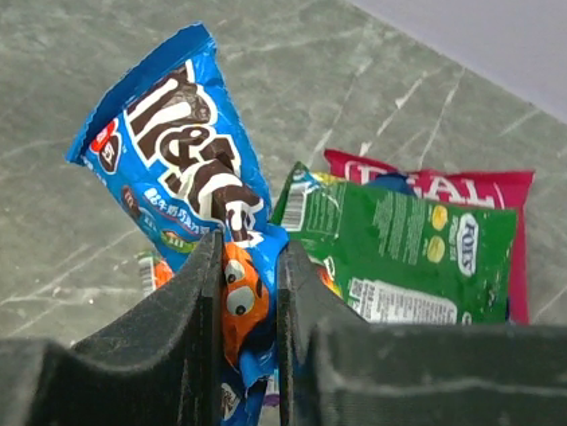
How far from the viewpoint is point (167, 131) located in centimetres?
15.2

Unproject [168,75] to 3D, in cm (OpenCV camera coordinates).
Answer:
(-3.6, -4.3, 16.4)

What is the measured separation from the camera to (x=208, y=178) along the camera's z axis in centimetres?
14.0

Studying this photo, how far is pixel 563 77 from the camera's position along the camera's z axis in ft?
1.755

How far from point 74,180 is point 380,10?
39.2 cm

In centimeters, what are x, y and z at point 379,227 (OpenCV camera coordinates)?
(6.3, 0.9, 35.0)

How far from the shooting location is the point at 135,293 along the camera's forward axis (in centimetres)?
45.9

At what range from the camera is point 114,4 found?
1.961 ft

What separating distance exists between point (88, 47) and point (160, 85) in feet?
1.527

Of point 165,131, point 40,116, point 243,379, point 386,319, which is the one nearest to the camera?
point 243,379

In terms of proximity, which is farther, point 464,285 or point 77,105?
point 77,105

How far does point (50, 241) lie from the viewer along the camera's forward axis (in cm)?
47.4

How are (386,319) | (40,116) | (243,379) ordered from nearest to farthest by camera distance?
(243,379) < (386,319) < (40,116)

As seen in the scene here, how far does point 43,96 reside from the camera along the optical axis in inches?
21.19

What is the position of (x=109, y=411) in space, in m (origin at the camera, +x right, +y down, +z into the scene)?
(-0.016, 0.018, 0.048)

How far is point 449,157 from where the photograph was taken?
0.539 metres

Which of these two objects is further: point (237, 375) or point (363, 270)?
point (363, 270)

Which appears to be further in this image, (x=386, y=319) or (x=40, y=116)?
(x=40, y=116)

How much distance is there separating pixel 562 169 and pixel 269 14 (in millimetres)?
363

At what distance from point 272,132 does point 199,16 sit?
0.178 m

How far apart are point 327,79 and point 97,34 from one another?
262mm

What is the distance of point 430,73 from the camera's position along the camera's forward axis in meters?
0.584

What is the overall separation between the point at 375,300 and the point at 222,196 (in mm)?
213
